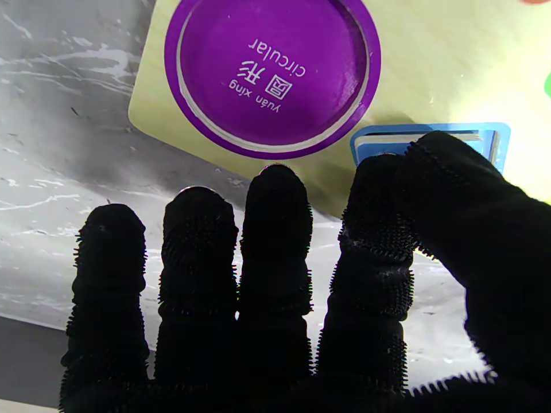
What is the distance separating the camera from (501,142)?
3.44 inches

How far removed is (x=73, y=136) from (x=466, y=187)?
0.11 m

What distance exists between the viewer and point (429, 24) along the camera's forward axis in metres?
0.07

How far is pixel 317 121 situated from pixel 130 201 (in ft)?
0.28

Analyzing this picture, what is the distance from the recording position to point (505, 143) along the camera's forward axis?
8.8 centimetres

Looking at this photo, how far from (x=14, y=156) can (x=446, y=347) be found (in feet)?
1.05

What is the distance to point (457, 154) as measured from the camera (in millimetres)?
74

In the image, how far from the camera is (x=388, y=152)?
0.09 metres

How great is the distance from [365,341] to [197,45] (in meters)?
0.09

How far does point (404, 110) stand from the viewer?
0.267ft

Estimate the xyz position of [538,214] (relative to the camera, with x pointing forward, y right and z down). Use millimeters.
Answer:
(57, 47, 2)

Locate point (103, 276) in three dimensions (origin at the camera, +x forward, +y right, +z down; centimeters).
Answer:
(9.6, -5.4, 2.2)

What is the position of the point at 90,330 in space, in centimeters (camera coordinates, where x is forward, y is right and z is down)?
(9.4, -5.8, 3.8)

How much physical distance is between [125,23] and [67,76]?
26 mm

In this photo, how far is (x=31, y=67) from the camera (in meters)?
0.08

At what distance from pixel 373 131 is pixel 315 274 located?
103 millimetres

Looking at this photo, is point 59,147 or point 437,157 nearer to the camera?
point 437,157

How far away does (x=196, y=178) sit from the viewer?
0.11 meters

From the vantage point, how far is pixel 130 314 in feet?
0.33

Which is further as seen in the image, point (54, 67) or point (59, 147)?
point (59, 147)
